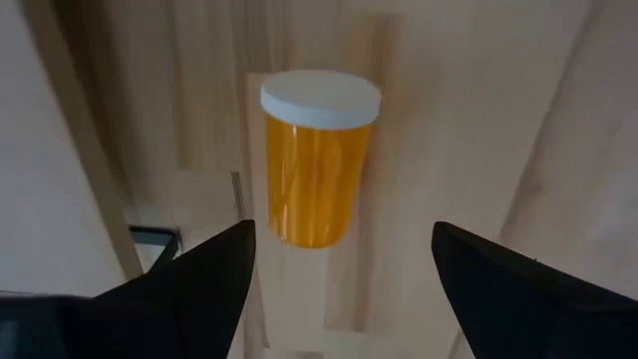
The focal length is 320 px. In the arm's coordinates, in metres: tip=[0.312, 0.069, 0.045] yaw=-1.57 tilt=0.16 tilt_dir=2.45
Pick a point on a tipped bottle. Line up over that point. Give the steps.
Tipped bottle: at (316, 160)
Spot straight below the gripper: (352, 201)
Error right in the picture ~ -0.013 m
Error up in the picture ~ 0.022 m
Picture right, in the arm's axes = (cos(yaw), sin(yaw)) = (cos(-1.57), sin(-1.57)) = (0.001, -1.000)
Picture up, in the arm's axes = (-sin(yaw), cos(yaw)) = (1.000, 0.001)
Move = error right * picture right + error up * picture up = -0.013 * (0.001, -1.000) + 0.022 * (1.000, 0.001) = (0.022, 0.013) m
New position = tip + move = (0.312, 0.069) + (0.022, 0.013) = (0.334, 0.082) m
Length of the move = sqrt(0.022**2 + 0.013**2) = 0.026 m
Lined up already (within 0.02 m)? 0.026 >= 0.02, so no
